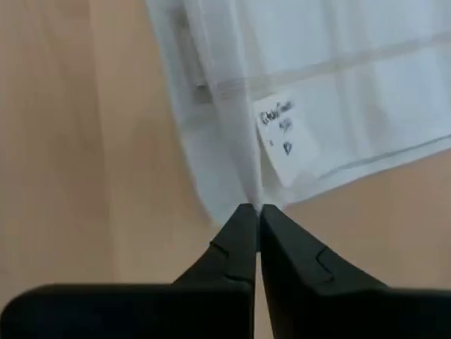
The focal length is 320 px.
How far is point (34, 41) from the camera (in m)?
0.141
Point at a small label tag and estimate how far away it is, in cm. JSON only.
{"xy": [284, 139], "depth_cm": 15.9}
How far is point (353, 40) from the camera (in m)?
0.165
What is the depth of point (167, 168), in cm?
16.0
